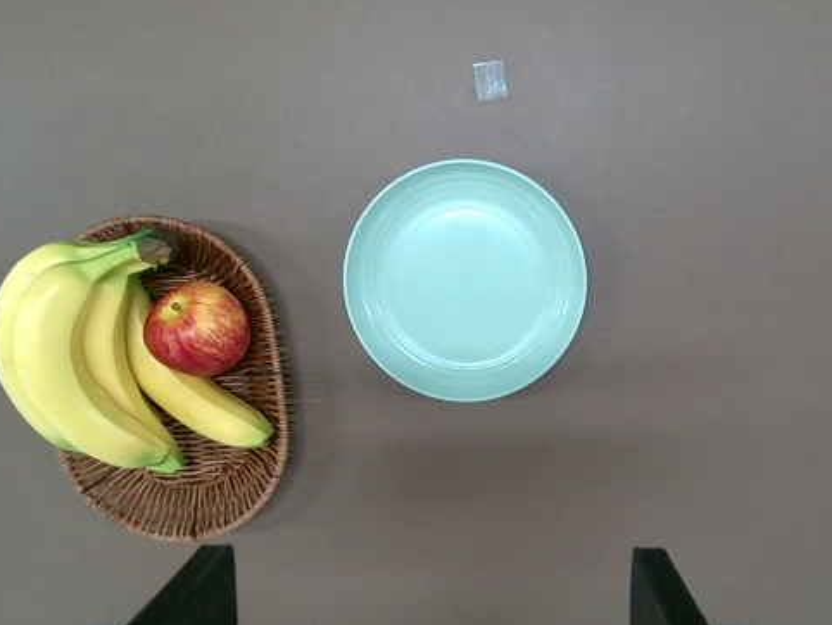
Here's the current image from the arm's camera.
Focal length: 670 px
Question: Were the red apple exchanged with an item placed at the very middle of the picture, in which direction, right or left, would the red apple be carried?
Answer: Right.

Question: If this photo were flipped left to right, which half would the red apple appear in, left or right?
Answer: Right.

